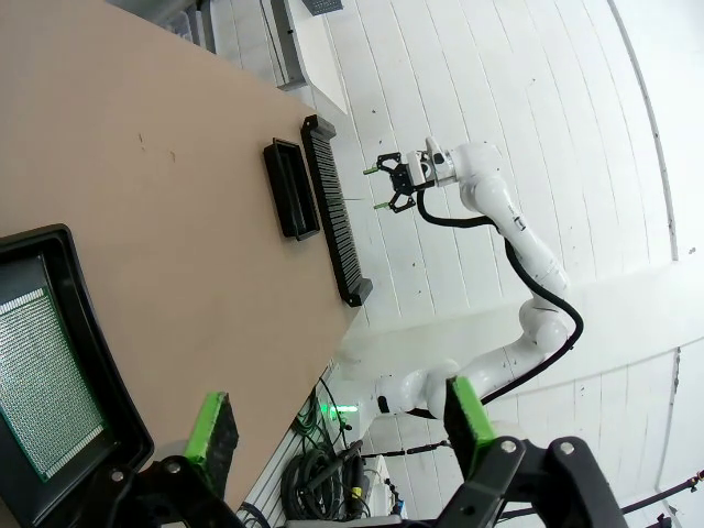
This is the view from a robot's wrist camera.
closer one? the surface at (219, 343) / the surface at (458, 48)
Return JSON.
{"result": "surface at (219, 343)"}
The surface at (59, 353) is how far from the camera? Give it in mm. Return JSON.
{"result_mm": 230}
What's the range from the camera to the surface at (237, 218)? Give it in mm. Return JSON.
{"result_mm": 544}
